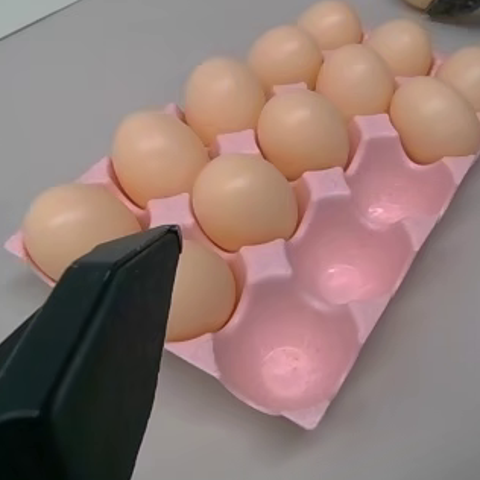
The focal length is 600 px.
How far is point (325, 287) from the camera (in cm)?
23.0
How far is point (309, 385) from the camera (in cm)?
19.9
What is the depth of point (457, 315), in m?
0.24
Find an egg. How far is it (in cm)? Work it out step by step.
Position in the image: (438, 126)
Edge pixels: (414, 77), (451, 156)
Size in the image = sqrt((451 - 414)^2 + (156 - 77)^2) = 87 px
Actual size: about 4.0 cm
Depth = focal length * actual size / size in the image = 600 * 4.0 / 87 = 27.6 cm
